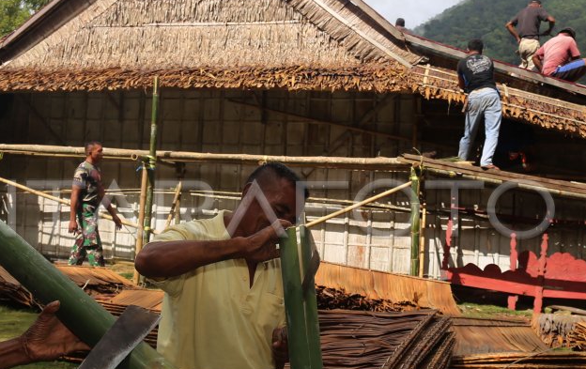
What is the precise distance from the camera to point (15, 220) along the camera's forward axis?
516 inches

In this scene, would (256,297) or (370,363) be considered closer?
(256,297)

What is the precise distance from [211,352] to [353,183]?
8736 millimetres

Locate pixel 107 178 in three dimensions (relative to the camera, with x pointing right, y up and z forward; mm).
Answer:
(-3354, 104, 12766)

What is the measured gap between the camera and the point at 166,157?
34.5 ft

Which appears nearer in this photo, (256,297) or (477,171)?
(256,297)

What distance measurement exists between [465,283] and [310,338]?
26.8 feet

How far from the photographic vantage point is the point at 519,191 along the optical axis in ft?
36.7

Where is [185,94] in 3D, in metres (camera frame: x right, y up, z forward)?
(-1.92, 1.60, 12.71)

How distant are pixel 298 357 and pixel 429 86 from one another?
26.9 ft

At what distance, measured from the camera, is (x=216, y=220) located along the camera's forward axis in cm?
340

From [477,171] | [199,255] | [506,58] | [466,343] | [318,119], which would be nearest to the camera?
[199,255]

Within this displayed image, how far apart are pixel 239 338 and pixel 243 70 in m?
8.51

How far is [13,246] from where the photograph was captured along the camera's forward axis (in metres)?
2.21

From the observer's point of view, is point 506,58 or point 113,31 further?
point 506,58

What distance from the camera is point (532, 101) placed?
10512 millimetres

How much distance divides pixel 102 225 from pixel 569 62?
27.6 feet

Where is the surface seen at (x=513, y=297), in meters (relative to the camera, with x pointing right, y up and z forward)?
(3.02, -1.56, 10.29)

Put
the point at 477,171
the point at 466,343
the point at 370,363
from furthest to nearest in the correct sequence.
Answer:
the point at 477,171, the point at 466,343, the point at 370,363

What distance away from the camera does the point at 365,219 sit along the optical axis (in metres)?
11.9

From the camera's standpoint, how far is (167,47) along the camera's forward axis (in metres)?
12.5

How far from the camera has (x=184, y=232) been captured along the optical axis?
3.18 metres

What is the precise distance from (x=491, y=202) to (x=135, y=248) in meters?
5.50
